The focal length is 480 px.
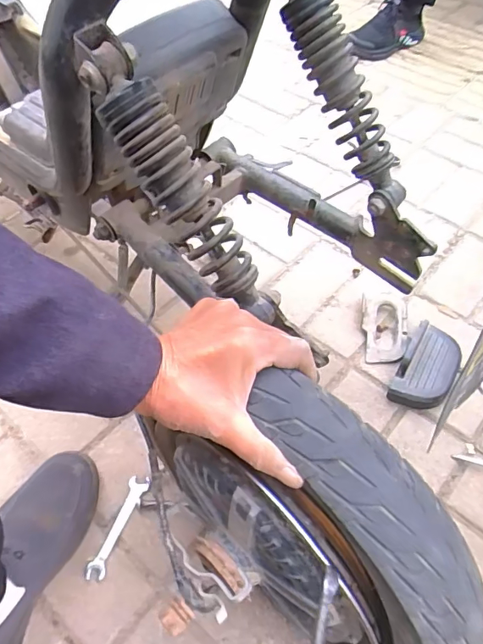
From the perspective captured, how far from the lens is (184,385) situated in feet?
1.012

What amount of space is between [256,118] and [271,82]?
6.04 inches

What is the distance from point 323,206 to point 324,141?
63.3cm

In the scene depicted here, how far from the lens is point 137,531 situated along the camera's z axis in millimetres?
602

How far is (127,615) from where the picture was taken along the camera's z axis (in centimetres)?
55.0

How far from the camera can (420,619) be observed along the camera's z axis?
0.286 metres

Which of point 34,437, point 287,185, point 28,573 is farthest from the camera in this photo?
point 34,437

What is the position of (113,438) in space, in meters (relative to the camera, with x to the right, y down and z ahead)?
(-0.181, 0.165, 0.677)

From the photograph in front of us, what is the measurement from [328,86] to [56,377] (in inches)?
14.26

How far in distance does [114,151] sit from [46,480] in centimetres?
40.0

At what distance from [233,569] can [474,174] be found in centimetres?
101.2

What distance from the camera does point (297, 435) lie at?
0.973 ft

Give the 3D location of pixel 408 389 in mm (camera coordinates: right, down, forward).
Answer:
(242, 98, 698)

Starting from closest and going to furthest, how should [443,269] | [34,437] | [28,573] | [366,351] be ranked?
[28,573] → [34,437] → [366,351] → [443,269]

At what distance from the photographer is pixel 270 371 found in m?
0.322

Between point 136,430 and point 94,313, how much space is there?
1.416 ft

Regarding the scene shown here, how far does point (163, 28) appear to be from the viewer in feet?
1.482

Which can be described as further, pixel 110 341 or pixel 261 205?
pixel 261 205

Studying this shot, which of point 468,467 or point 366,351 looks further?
point 366,351

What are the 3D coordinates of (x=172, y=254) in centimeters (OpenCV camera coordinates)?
(-7.7, -7.5, 53.7)

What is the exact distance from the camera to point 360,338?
78.3cm

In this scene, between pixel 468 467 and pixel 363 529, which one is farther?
pixel 468 467

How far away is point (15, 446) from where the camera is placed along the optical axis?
2.221 ft
